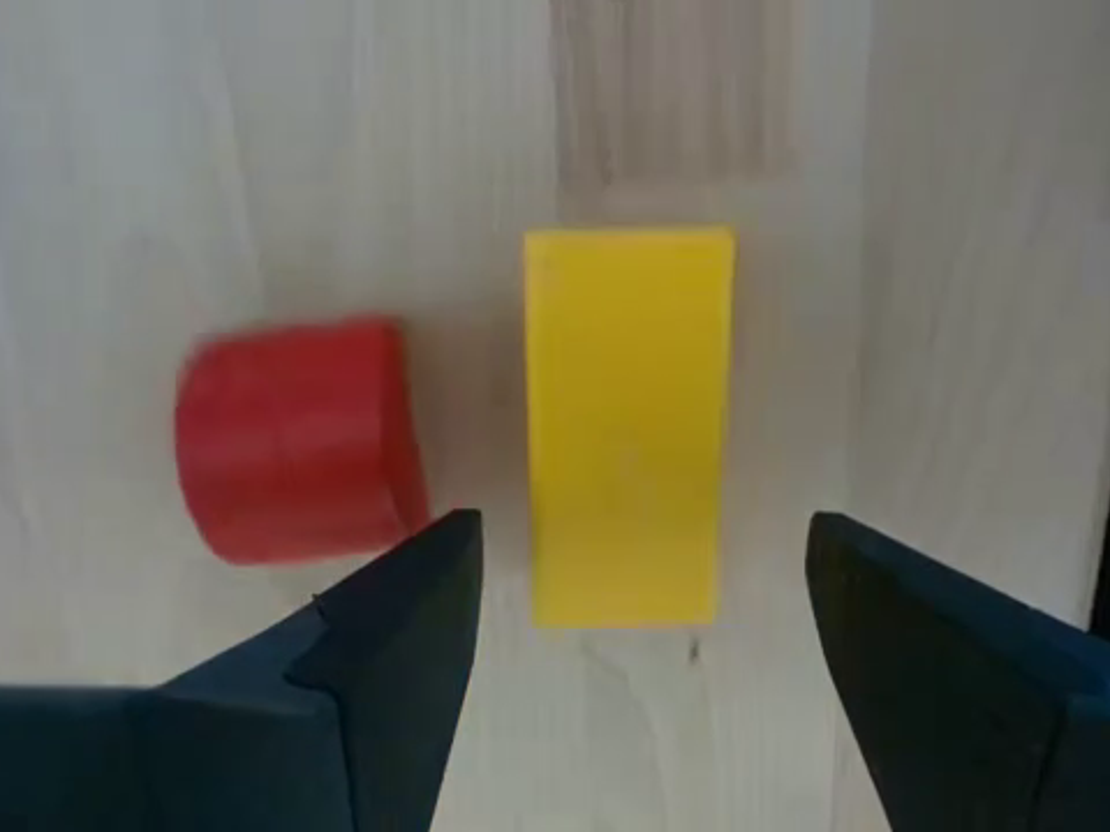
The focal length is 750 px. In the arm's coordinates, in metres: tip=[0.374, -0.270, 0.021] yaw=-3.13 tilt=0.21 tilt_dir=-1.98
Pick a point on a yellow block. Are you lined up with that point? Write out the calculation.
Yellow block: pixel (627, 424)
Spot straight below the gripper: (634, 542)
Error right in the image ≈ -0.002 m
Error up in the image ≈ 0.019 m
Image right, in the arm's axes = (cos(yaw), sin(yaw)) = (cos(-3.13), sin(-3.13)) = (-1.000, -0.012)
Image up, in the arm's axes = (-sin(yaw), cos(yaw)) = (0.012, -1.000)
Move = error right × image right + error up × image up = -0.002 × (-1.000, -0.012) + 0.019 × (0.012, -1.000) = (0.002, -0.019) m
Target = tip + move = (0.374, -0.270) + (0.002, -0.019) = (0.376, -0.289) m
Length of the move = √(0.002² + (-0.019)²) = 0.019 m
Lined up (within 0.02 m)? 0.019 < 0.02, so yes
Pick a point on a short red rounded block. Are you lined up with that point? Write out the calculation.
Short red rounded block: pixel (297, 437)
Spot straight below the gripper: (634, 542)
Error right in the image ≈ -0.051 m
Error up in the image ≈ 0.017 m
Image right, in the arm's axes = (cos(yaw), sin(yaw)) = (cos(-3.13), sin(-3.13)) = (-1.000, -0.012)
Image up, in the arm's axes = (-sin(yaw), cos(yaw)) = (0.012, -1.000)
Move = error right × image right + error up × image up = -0.051 × (-1.000, -0.012) + 0.017 × (0.012, -1.000) = (0.051, -0.016) m
Target = tip + move = (0.374, -0.270) + (0.051, -0.016) = (0.425, -0.286) m
Length of the move = √(0.051² + (-0.016)²) = 0.053 m
Lined up (within 0.02 m)? 0.053 ≥ 0.02, so no
